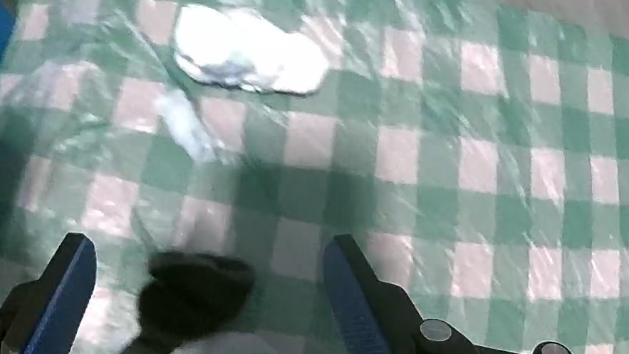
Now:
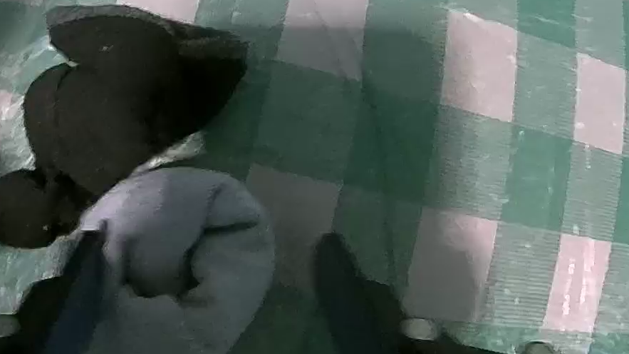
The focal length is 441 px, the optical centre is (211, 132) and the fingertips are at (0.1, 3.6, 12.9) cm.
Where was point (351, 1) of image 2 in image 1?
[311, 234]
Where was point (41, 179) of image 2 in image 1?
[146, 341]
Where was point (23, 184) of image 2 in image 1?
[135, 345]
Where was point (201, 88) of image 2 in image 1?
[233, 295]
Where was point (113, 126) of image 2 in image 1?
[189, 316]
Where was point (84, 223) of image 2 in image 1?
out of view
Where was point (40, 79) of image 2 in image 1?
[144, 291]
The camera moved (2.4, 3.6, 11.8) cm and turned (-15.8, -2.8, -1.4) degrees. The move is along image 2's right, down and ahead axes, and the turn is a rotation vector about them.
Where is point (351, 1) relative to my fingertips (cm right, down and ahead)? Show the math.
Same point in image 1: (311, 234)
Lens distortion: too large to triangulate
Depth by eye ≈ 13.9 cm
Right of the camera ≈ 4.7 cm
Down from the camera ≈ -4.4 cm
Offset = (right, down, depth) − fingertips = (4.7, -4.4, 13.9) − (0.1, 3.6, 12.9) = (4.6, -8.0, 1.0) cm
Between the fingers? no
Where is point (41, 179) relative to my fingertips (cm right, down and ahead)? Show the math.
Same point in image 1: (146, 341)
Lens distortion: large, but it has little effect on this depth
With the camera's turn undone = (146, 341) rotated by (15.8, 2.8, 1.4) degrees = (169, 204)
Disparity in x = 169 − 41 = 128 px
Pixels from centre = 169 − 211 = -42 px
Depth = (focal length × move right − pixels from centre × move ahead) ÷ disparity = (441 × 2.4 − (-42) × 11.8) ÷ 128 = (1058.4 − (-495.6)) ÷ 128 = 1554 ÷ 128 = 12.1 cm
Right of the camera ≈ -5.0 cm
Down from the camera ≈ 1.4 cm
Offset = (right, down, depth) − fingertips = (-5.0, 1.4, 12.1) − (0.1, 3.6, 12.9) = (-5.1, -2.2, -0.8) cm
Between the fingers? no
